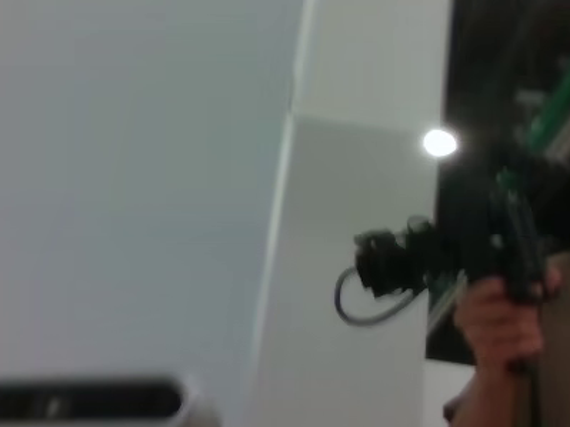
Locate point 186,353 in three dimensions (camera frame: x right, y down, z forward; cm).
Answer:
(-8.8, 12.4, 77.8)

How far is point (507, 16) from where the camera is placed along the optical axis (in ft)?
10.448

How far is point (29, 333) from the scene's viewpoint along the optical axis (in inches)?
30.62

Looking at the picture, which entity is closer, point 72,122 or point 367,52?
point 72,122

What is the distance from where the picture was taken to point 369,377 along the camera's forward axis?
167.8 cm

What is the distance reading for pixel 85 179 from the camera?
2.757ft

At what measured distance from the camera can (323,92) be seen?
195.3 cm

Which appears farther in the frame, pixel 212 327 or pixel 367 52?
pixel 367 52

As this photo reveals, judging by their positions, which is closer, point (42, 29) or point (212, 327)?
point (212, 327)

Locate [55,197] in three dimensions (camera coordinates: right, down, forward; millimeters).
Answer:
(-221, -15, 830)

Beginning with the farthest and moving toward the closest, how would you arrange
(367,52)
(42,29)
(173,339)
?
(367,52)
(42,29)
(173,339)

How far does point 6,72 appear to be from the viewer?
889 mm

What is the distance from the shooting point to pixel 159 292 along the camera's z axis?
2.616ft

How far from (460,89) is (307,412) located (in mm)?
1964

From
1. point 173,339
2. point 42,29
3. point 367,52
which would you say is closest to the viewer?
point 173,339

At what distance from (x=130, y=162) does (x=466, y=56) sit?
269.5 centimetres

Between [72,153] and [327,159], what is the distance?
107.6cm

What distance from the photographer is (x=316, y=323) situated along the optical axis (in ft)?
5.654

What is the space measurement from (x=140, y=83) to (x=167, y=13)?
0.313 ft

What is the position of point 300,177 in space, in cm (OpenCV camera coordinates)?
(3.4, -7.7, 186.0)

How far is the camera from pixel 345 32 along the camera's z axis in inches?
79.70

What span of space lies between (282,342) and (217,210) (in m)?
0.911

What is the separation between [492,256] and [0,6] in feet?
1.884
